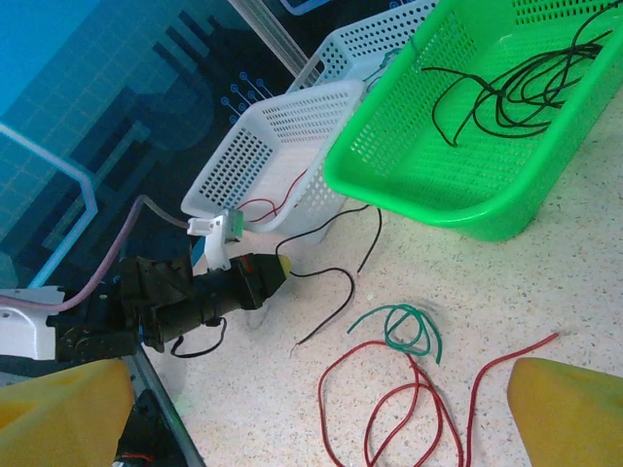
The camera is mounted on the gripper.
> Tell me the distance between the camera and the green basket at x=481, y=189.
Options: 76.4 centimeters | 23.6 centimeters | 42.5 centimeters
42.5 centimeters
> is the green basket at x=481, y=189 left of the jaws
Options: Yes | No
No
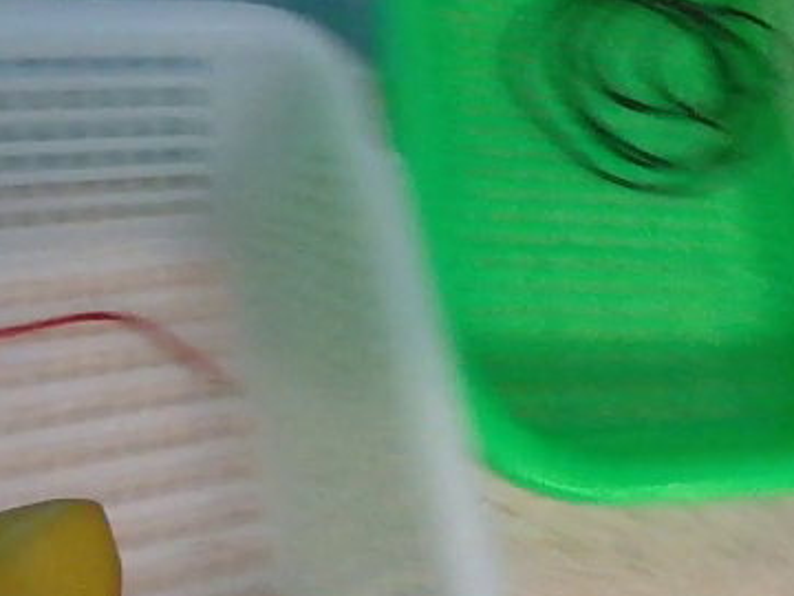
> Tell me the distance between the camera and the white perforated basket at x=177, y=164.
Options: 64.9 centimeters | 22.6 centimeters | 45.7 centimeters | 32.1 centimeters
32.1 centimeters
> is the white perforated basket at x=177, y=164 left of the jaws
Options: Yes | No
Yes
